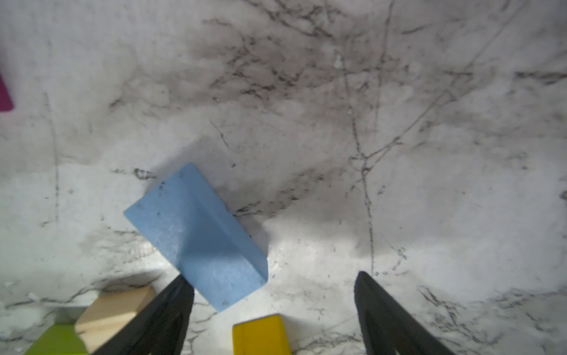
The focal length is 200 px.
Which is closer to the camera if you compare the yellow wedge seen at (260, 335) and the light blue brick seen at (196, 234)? the light blue brick
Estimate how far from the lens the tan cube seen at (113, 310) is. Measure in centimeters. about 9.3cm
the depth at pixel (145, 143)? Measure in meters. about 0.084m
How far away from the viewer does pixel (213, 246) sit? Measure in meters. about 0.081m
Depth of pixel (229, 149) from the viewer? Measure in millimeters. about 87mm
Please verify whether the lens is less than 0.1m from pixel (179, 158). yes
